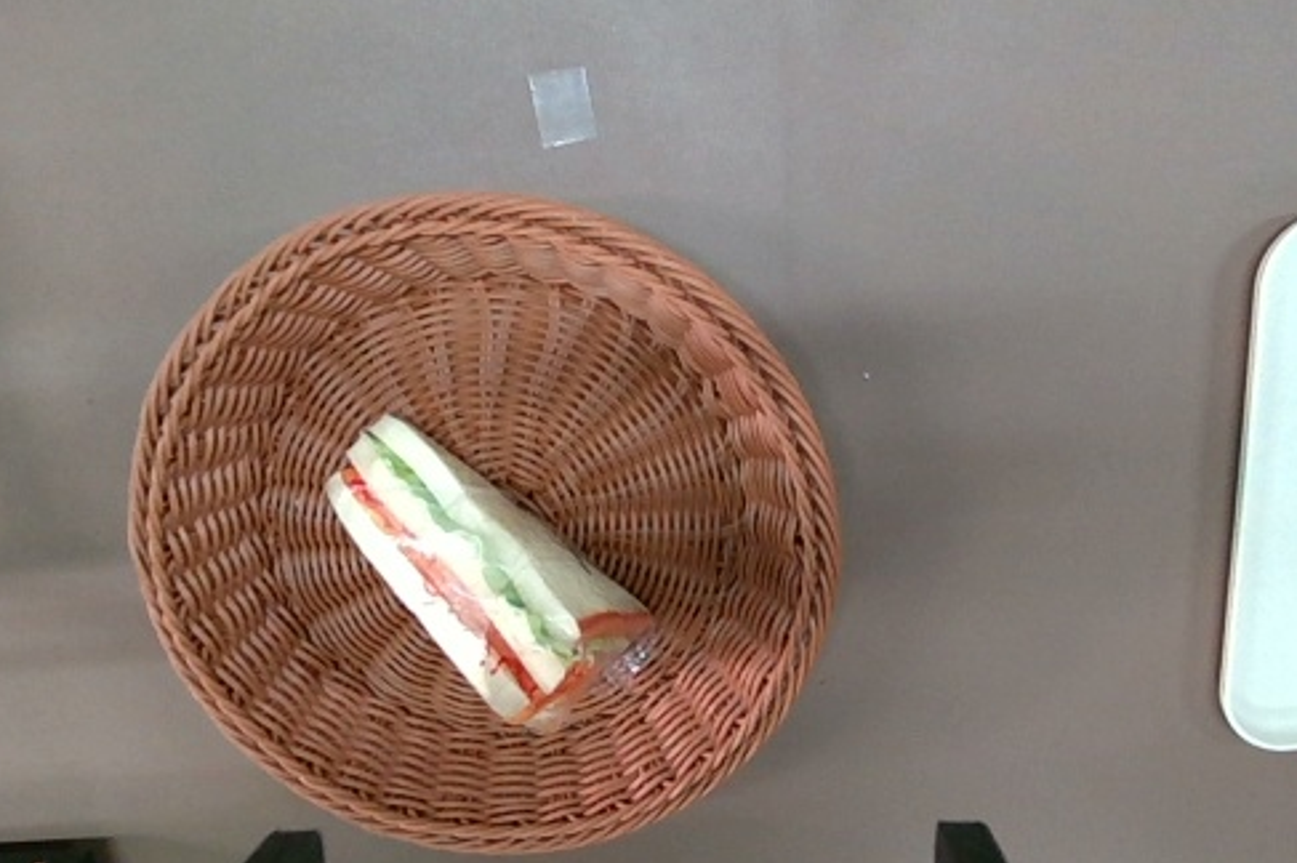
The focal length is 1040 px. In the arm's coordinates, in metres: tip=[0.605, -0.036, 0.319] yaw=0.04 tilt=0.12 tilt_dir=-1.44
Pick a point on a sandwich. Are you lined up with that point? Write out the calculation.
Sandwich: at (488, 574)
Spot straight below the gripper: (661, 385)
Offset right in the image ≈ -0.064 m
Offset up in the image ≈ -0.053 m
Image right, in the arm's axes = (cos(yaw), sin(yaw)) = (cos(0.04), sin(0.04)) = (0.999, 0.040)
Image up, in the arm's axes = (-sin(yaw), cos(yaw)) = (-0.040, 0.999)
Move = offset right · image right + offset up · image up = -0.064 · (0.999, 0.040) + (-0.053) · (-0.040, 0.999) = (-0.062, -0.056) m
Target = tip + move = (0.605, -0.036) + (-0.062, -0.056) = (0.543, -0.092) m
Distance to move = √((-0.062)² + (-0.056)²) = 0.084 m
Lined up (within 0.02 m)? 0.084 ≥ 0.02, so no
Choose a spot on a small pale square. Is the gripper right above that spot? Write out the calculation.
Small pale square: at (560, 105)
Spot straight below the gripper: (661, 385)
Offset right in the image ≈ -0.042 m
Offset up in the image ≈ 0.119 m
Image right, in the arm's axes = (cos(yaw), sin(yaw)) = (cos(0.04), sin(0.04)) = (0.999, 0.040)
Image up, in the arm's axes = (-sin(yaw), cos(yaw)) = (-0.040, 0.999)
Move = offset right · image right + offset up · image up = -0.042 · (0.999, 0.040) + 0.119 · (-0.040, 0.999) = (-0.047, 0.117) m
Target = tip + move = (0.605, -0.036) + (-0.047, 0.117) = (0.558, 0.081) m
Distance to move = √((-0.047)² + 0.117²) = 0.126 m
Lined up (within 0.02 m)? 0.126 ≥ 0.02, so no
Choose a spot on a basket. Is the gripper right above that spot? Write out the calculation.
Basket: at (241, 395)
Spot straight below the gripper: (661, 385)
Offset right in the image ≈ -0.178 m
Offset up in the image ≈ 0.001 m
Image right, in the arm's axes = (cos(yaw), sin(yaw)) = (cos(0.04), sin(0.04)) = (0.999, 0.040)
Image up, in the arm's axes = (-sin(yaw), cos(yaw)) = (-0.040, 0.999)
Move = offset right · image right + offset up · image up = -0.178 · (0.999, 0.040) + 0.001 · (-0.040, 0.999) = (-0.178, -0.006) m
Target = tip + move = (0.605, -0.036) + (-0.178, -0.006) = (0.427, -0.042) m
Distance to move = √((-0.178)² + (-0.006)²) = 0.178 m
Lined up (within 0.02 m)? 0.178 ≥ 0.02, so no
